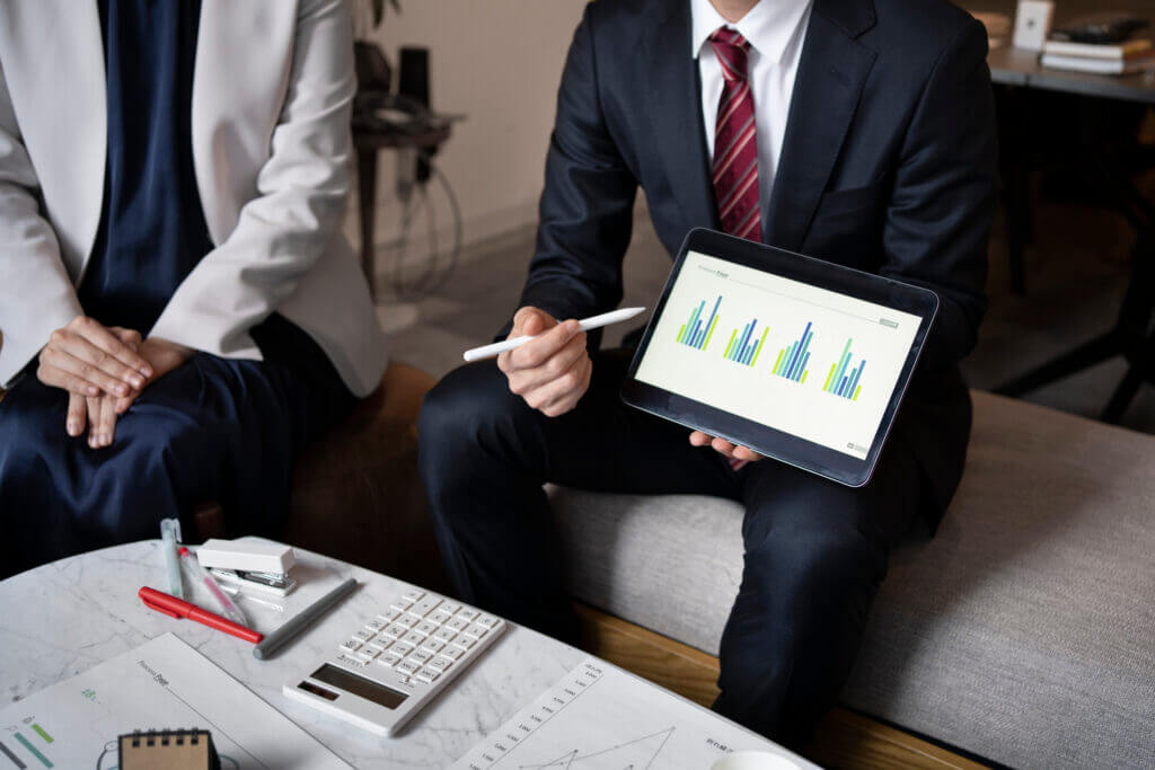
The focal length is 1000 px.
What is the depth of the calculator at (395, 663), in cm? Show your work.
Edge pixels: (283, 693), (506, 624)
True size across the line of sight ≈ 20.4 cm
Apparent size = √((506 − 283)² + (693 − 624)²) = 233 px
Depth = focal length × true size / apparent size = 1000 × 20.4 / 233 = 87.6 cm
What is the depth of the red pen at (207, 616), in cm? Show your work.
Edge pixels: (137, 593), (261, 641)
True size across the line of sight ≈ 12.4 cm
Apparent size = √((261 − 137)² + (641 − 593)²) = 133 px
Depth = focal length × true size / apparent size = 1000 × 12.4 / 133 = 93.2 cm
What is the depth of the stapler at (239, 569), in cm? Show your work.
Edge pixels: (195, 556), (295, 580)
True size across the line of sight ≈ 10.2 cm
Apparent size = √((295 − 195)² + (580 − 556)²) = 103 px
Depth = focal length × true size / apparent size = 1000 × 10.2 / 103 = 99.0 cm
